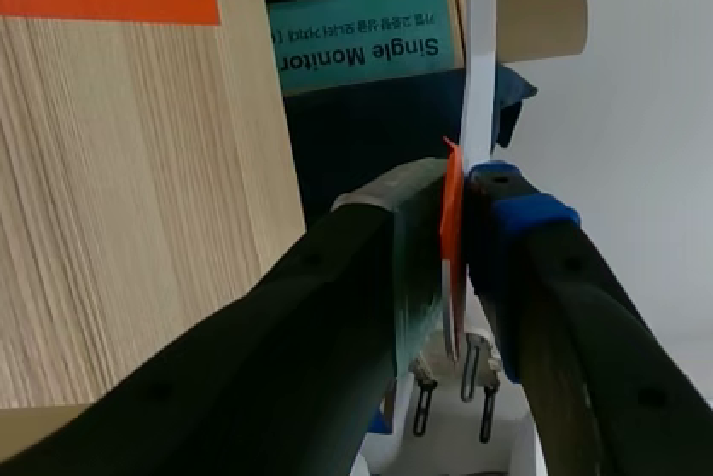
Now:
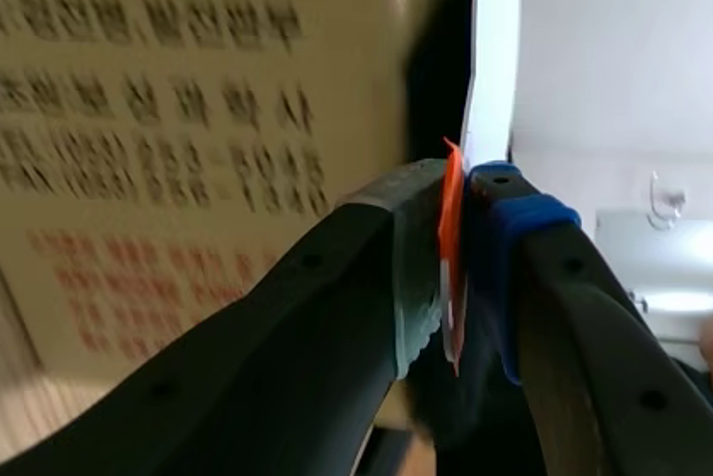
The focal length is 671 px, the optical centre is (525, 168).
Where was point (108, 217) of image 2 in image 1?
out of view
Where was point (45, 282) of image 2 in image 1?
out of view
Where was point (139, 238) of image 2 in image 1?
out of view
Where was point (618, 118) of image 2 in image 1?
hidden
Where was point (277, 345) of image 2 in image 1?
on the gripper
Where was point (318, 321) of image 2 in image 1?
on the gripper
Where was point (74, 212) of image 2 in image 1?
out of view
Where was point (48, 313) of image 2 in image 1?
out of view
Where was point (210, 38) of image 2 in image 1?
out of view
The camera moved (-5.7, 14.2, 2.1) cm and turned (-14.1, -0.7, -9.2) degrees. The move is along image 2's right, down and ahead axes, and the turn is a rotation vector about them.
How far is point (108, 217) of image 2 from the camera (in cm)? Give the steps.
Match in image 1: out of view, so can't triangulate
Estimated depth ≈ 13.8 cm
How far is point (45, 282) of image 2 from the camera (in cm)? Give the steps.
Match in image 1: out of view, so can't triangulate
Estimated depth ≈ 15.0 cm
